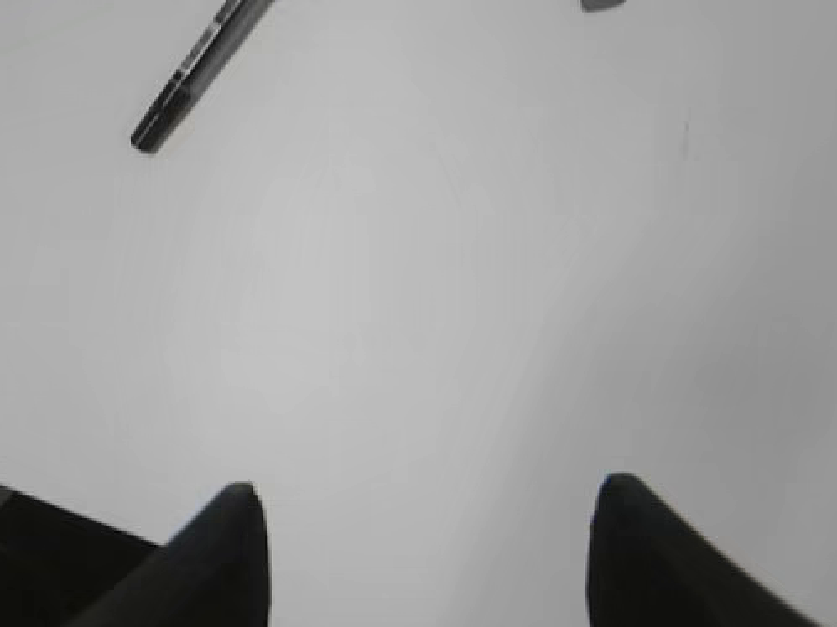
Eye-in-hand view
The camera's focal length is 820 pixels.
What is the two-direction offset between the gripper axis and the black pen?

I'd say 0.075 metres to the left and 0.051 metres up.

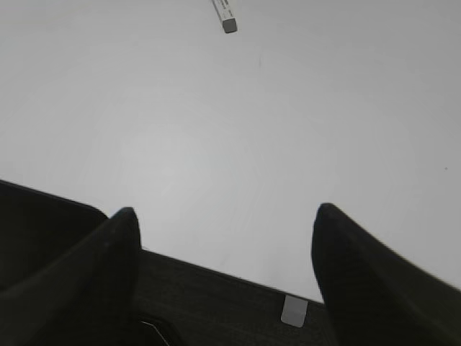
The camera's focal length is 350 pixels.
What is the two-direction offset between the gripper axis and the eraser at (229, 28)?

I'd say 0.008 metres to the right and 0.041 metres up.

